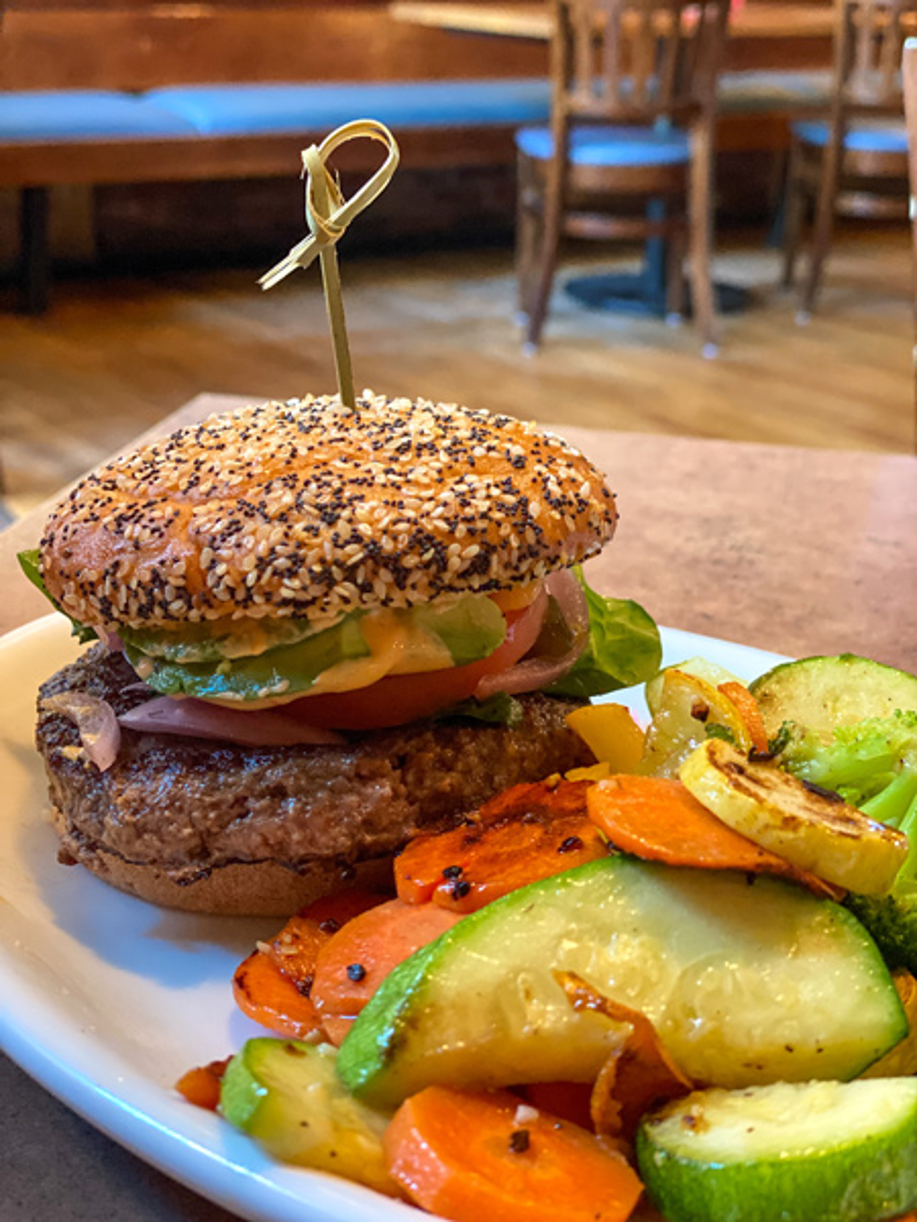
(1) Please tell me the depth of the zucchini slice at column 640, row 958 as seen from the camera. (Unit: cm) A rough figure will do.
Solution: ~32 cm.
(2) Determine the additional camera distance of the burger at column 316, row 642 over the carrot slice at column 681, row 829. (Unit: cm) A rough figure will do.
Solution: ~6 cm.
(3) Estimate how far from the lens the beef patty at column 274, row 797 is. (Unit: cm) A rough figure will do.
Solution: ~39 cm.
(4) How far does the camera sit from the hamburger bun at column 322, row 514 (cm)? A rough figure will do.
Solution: ~39 cm.
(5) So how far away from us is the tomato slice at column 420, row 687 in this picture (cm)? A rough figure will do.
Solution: ~40 cm.
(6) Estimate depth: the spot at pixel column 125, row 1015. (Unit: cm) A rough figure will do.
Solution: ~36 cm.
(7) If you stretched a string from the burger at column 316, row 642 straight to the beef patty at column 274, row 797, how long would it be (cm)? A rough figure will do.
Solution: ~3 cm.
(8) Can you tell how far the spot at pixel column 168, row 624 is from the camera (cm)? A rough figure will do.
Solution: ~39 cm.
